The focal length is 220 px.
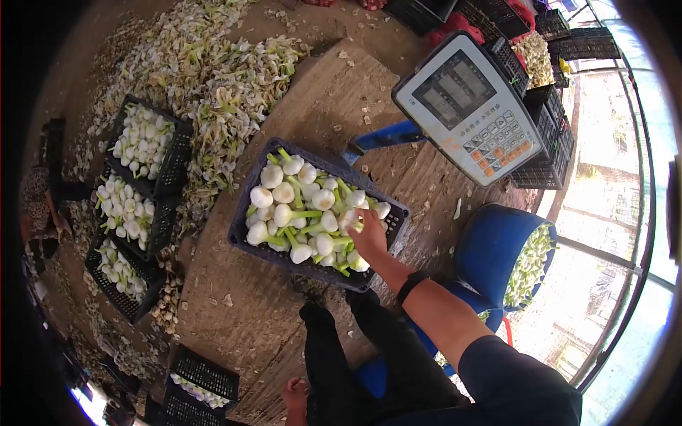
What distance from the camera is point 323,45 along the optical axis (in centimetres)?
84.2

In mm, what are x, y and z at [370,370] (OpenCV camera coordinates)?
(132, 1106, 1209)

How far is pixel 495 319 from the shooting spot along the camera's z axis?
1.118 m

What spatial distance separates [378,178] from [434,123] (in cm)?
64.5

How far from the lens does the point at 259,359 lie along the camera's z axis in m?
0.960

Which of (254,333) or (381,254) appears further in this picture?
(254,333)

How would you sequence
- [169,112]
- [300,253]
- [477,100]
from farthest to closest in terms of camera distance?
[169,112], [300,253], [477,100]

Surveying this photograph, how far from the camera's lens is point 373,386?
1.182 metres

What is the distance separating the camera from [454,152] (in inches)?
12.44

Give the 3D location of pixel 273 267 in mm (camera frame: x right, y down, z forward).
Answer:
(-338, 251, 894)

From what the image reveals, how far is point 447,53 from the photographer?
0.683ft

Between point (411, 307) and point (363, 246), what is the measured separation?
0.175m

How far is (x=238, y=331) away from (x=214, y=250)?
1.544ft

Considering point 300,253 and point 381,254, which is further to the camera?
point 300,253

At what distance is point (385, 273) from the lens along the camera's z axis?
0.441m

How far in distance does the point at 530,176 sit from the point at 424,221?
38.89 inches

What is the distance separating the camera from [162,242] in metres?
0.766

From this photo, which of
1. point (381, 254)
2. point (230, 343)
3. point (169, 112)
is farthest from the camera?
point (230, 343)

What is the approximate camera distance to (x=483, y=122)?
0.867ft

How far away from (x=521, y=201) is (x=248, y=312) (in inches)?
85.41

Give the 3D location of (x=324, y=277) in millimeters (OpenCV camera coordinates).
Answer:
(-78, 196, 610)

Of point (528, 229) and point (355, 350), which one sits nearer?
point (528, 229)

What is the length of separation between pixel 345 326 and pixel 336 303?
0.174 meters
